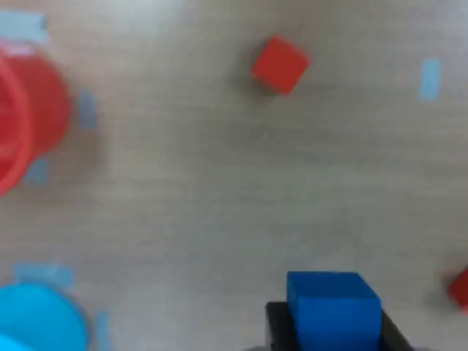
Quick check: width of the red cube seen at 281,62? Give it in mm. Around 25 millimetres
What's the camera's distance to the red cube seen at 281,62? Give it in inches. Around 9.9 inches
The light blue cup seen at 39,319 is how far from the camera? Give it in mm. Around 298 millimetres
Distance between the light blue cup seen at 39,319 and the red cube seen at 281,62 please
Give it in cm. Around 22.6 centimetres
